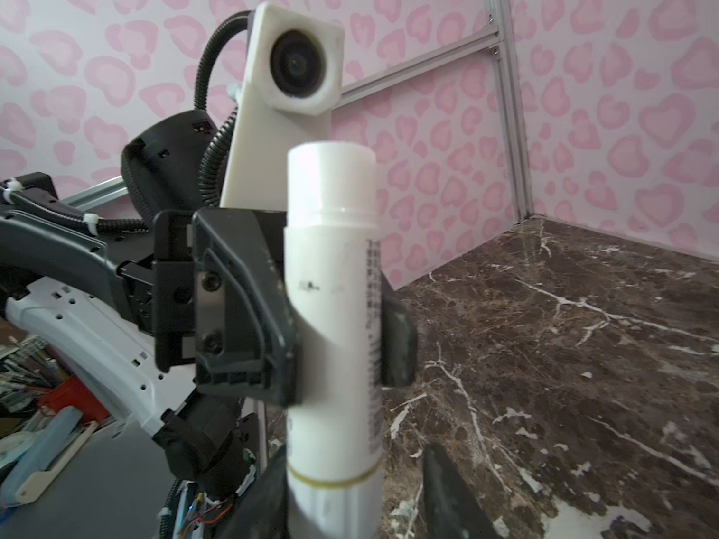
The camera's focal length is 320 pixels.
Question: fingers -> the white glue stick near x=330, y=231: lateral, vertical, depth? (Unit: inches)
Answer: About 0.2 inches to the left, 2.3 inches up and 0.3 inches forward.

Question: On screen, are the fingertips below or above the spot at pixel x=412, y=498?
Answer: In the 2D image, the fingertips are above the spot at pixel x=412, y=498.

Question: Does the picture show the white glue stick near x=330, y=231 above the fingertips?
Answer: Yes.

